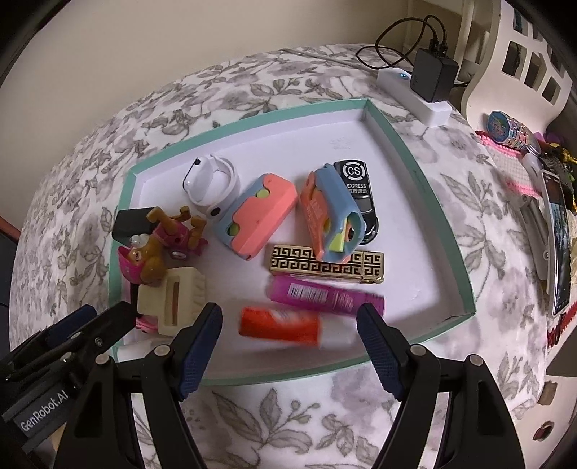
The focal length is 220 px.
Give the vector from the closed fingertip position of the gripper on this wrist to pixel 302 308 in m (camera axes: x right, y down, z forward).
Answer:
(0.009, 0.005, 0.018)

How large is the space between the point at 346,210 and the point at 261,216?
6.8 centimetres

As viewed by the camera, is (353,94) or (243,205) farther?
(353,94)

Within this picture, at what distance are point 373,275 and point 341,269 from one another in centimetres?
2.2

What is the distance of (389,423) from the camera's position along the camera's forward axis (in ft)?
0.371

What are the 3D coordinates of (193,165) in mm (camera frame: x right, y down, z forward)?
(-83, -73, 175)

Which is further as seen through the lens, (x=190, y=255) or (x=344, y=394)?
(x=190, y=255)

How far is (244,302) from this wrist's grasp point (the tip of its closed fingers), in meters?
0.046

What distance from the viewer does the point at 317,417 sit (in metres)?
0.125

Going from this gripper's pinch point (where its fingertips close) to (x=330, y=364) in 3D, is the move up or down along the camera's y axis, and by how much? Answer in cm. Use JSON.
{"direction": "down", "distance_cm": 4.4}

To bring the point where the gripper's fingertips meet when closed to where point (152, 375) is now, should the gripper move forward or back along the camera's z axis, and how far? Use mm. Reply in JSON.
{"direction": "back", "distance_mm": 73}

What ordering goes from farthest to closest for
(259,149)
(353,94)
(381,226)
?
(353,94) → (259,149) → (381,226)

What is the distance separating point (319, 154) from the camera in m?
0.198

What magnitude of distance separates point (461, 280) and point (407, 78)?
0.270 meters

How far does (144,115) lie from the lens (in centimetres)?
30.4

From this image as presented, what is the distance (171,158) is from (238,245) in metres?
0.150

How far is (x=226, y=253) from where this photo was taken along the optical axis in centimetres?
17.7

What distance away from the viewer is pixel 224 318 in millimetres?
158

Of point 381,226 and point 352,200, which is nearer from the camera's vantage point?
point 352,200

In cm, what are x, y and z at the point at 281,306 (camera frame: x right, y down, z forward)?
(-0.4, 4.2, 15.6)

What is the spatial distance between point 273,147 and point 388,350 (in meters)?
0.205

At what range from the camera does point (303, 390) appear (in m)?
0.134

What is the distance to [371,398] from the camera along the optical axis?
124 mm

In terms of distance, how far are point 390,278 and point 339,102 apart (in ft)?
0.591

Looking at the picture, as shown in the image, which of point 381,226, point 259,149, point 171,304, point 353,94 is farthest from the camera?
point 353,94

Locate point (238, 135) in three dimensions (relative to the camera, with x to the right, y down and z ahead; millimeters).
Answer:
(-51, -119, 210)

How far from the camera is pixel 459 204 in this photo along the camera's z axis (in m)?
0.164
